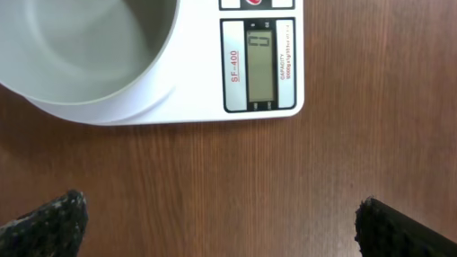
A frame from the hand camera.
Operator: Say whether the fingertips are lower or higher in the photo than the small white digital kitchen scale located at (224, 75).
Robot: The fingertips are lower in the photo.
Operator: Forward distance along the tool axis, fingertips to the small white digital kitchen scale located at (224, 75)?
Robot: In the gripper's forward direction, the gap from the tips to the small white digital kitchen scale measures 5.2 in.
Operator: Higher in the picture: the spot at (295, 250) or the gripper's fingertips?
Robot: The gripper's fingertips are higher in the picture.
